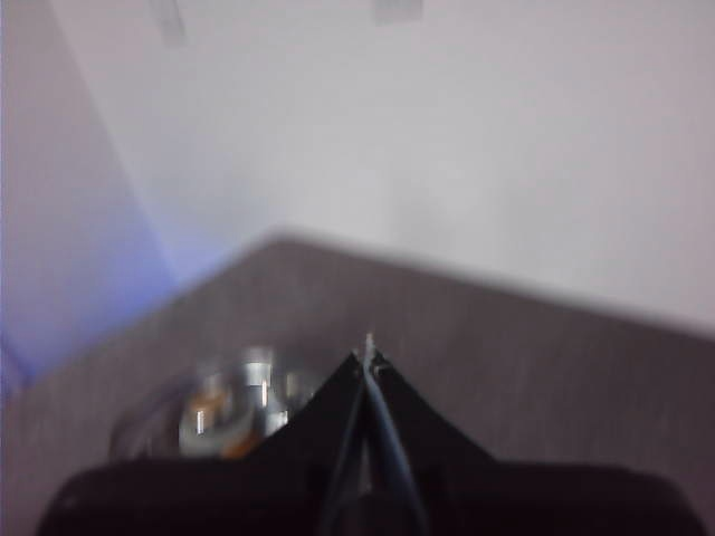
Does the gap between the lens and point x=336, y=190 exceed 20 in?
Yep.

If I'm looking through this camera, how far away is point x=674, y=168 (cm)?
Roughly 61.9 cm.

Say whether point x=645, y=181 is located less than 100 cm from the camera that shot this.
Yep.

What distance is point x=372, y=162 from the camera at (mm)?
Roughly 911 mm.

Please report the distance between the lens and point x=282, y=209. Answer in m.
Roughly 1.146 m.

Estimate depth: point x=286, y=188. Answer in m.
Roughly 1.093 m.

